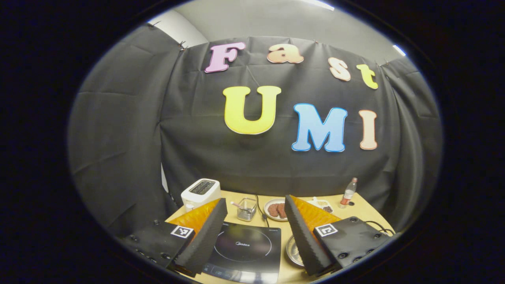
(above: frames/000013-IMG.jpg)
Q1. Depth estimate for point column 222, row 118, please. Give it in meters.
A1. Approximately 0.762 m

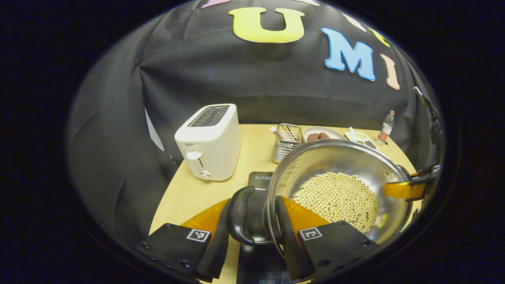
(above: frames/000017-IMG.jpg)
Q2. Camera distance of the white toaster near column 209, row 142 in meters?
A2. Approximately 0.267 m

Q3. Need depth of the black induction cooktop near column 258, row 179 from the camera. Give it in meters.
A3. Approximately 0.307 m

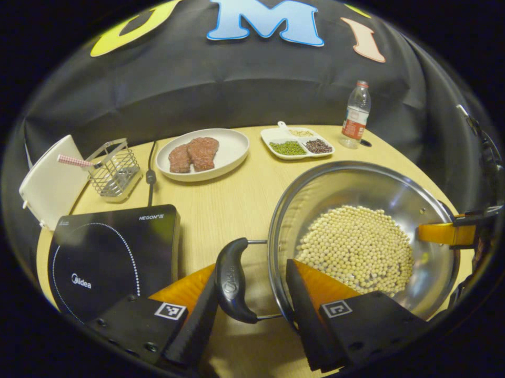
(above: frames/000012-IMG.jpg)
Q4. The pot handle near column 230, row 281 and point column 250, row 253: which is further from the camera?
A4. Point column 250, row 253

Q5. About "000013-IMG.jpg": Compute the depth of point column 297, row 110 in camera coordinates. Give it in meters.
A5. Approximately 0.698 m

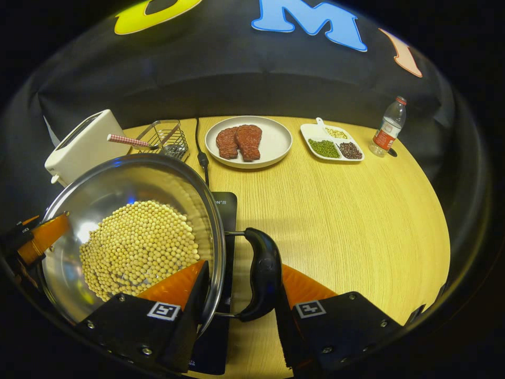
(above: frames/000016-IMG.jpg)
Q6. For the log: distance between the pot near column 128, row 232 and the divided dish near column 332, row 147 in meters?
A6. Approximately 0.468 m

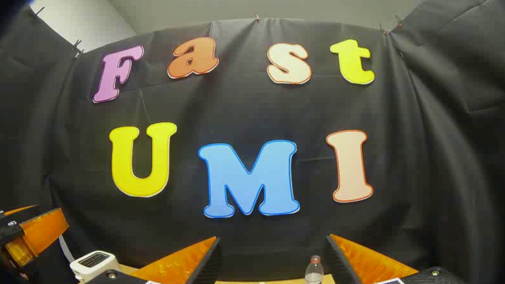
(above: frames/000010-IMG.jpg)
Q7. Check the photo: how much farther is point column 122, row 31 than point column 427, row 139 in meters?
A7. Approximately 1.102 m

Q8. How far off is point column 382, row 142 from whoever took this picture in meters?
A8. Approximately 0.693 m

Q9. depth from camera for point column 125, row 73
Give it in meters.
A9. Approximately 0.843 m

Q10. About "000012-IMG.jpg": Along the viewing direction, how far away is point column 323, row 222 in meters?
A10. Approximately 0.221 m

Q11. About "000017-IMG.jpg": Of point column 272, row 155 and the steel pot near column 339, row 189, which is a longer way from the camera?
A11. Point column 272, row 155

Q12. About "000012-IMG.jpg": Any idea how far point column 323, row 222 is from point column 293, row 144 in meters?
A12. Approximately 0.237 m

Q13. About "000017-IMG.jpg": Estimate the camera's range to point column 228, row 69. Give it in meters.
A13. Approximately 0.455 m

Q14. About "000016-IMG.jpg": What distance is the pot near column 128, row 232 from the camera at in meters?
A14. Approximately 0.172 m

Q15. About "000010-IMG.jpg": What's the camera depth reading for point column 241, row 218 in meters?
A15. Approximately 0.671 m

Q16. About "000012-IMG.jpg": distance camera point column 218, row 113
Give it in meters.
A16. Approximately 0.459 m

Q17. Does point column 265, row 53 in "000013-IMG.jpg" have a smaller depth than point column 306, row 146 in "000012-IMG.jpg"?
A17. No

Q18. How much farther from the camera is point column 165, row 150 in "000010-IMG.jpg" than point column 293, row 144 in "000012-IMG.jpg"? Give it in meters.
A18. 0.354 m

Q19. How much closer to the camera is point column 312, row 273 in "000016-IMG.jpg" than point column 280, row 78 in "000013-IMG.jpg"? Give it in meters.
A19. 0.476 m

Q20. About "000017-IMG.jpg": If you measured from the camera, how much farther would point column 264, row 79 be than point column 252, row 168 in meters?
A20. Approximately 0.076 m

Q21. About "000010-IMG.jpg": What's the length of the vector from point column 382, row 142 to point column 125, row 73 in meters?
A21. Approximately 1.235 m

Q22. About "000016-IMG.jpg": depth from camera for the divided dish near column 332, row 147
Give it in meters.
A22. Approximately 0.388 m

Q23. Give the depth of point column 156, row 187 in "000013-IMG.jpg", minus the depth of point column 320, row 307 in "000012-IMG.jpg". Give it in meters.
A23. 0.643 m

